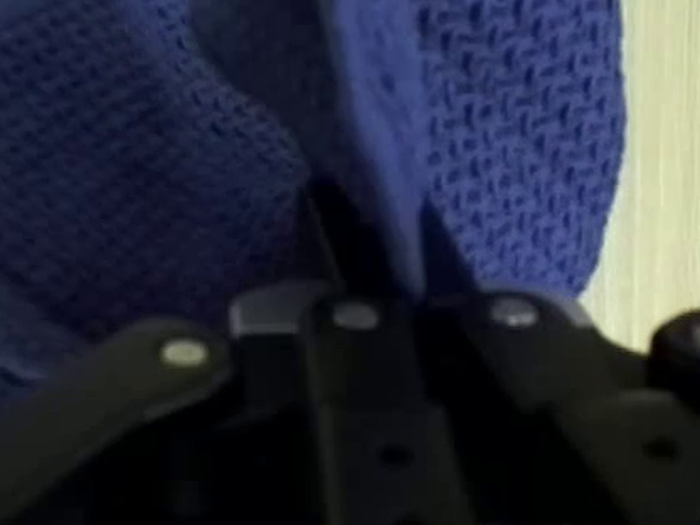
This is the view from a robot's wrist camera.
From where the picture was taken, pixel x=431, y=236 is about 5.9 inches away.
In this image, the depth of pixel x=470, y=120 is roughly 6.6 inches.
Pixel x=503, y=334 has a depth from the camera of 5.1 inches.
The camera is separated from pixel x=586, y=394 by 4.6 inches.
Relative to the camera, pixel x=660, y=0 sits at a depth of 18.7 inches.
